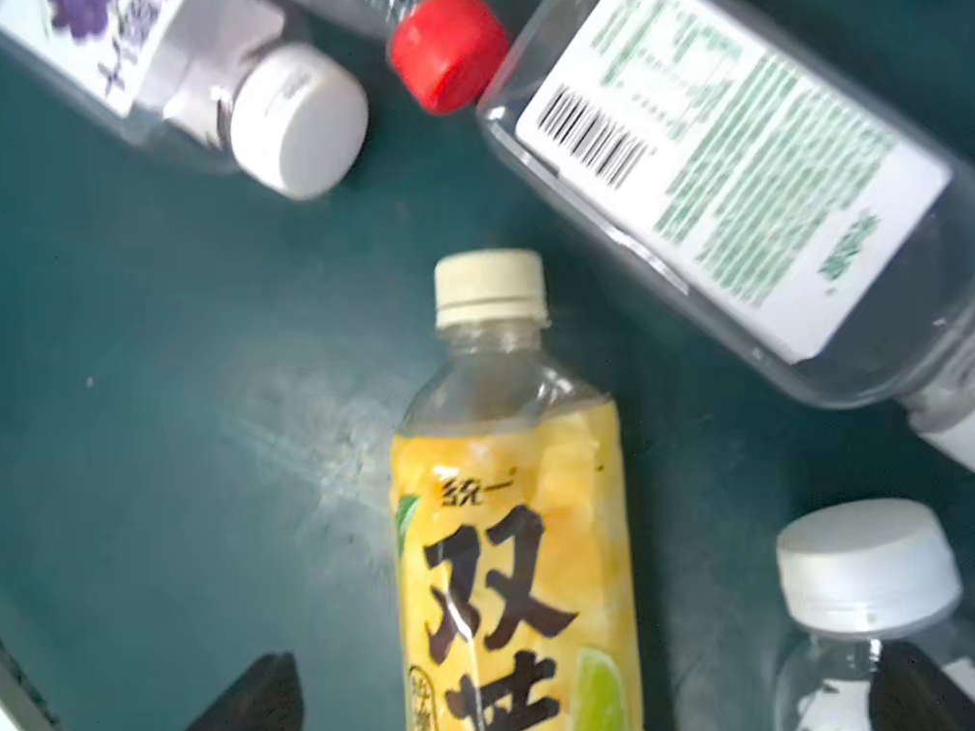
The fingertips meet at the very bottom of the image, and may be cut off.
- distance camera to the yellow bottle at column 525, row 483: 15.9 centimeters
